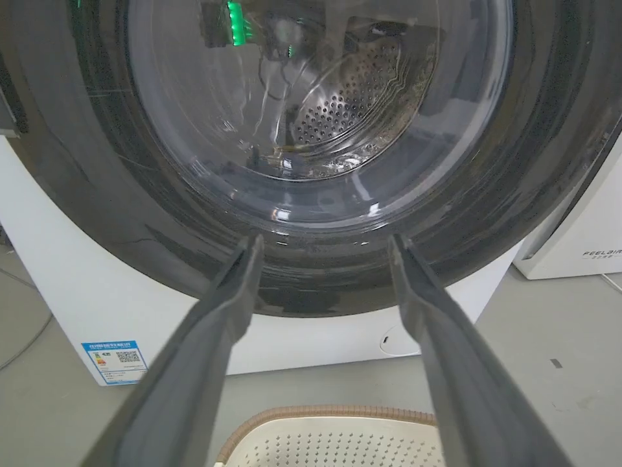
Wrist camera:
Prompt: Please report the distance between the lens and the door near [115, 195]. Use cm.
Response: 28.0

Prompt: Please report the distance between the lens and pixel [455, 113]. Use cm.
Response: 31.7

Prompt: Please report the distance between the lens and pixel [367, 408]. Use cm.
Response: 37.5

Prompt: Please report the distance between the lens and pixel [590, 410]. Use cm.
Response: 51.8

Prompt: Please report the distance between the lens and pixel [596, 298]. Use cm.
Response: 73.3

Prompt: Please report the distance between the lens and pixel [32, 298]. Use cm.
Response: 66.7

